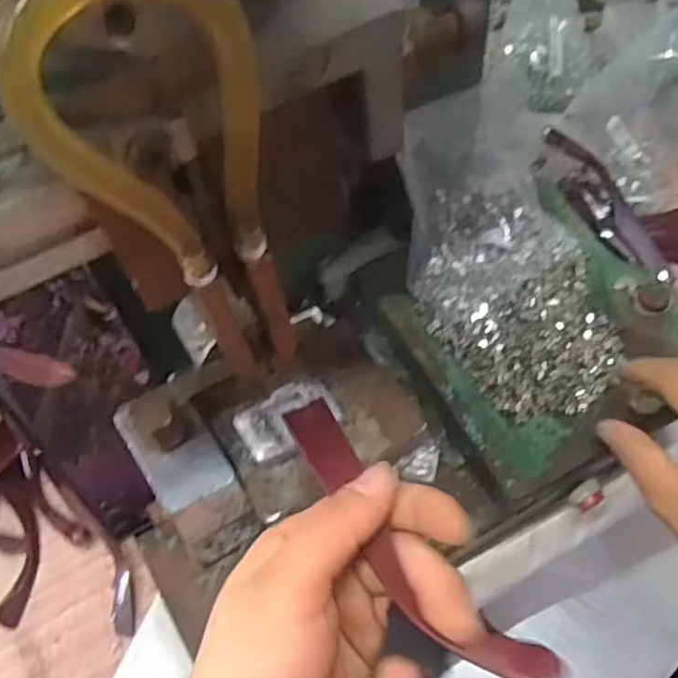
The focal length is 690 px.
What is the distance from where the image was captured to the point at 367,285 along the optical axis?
1.601 ft

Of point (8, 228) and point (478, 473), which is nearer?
point (8, 228)

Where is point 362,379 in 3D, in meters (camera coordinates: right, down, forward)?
(0.012, 0.022, 0.304)

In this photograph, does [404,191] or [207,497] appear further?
[404,191]

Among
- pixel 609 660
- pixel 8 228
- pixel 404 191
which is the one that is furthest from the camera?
pixel 609 660

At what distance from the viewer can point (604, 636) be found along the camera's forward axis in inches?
21.89

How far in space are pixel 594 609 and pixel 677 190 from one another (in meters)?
0.366

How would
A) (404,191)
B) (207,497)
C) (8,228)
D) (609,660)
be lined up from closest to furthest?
(8,228), (207,497), (404,191), (609,660)

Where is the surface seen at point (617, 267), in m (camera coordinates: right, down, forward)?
(0.184, -0.040, 0.457)

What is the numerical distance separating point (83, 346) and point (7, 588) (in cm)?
20.1

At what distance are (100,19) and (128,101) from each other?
1.9 cm

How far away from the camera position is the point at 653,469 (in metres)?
0.340

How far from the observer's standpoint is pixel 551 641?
53.2cm

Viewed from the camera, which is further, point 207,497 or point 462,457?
point 462,457

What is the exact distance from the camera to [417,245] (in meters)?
0.444

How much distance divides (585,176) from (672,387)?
0.279 metres

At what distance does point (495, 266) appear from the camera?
1.505 feet

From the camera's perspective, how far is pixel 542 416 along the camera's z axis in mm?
416

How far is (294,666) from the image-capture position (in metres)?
0.202

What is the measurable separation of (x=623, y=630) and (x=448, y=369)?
336mm

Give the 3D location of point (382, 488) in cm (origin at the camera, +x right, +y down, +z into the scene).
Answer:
(1.6, 5.4, 23.4)

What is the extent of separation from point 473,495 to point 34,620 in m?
0.295

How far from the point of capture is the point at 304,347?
320mm
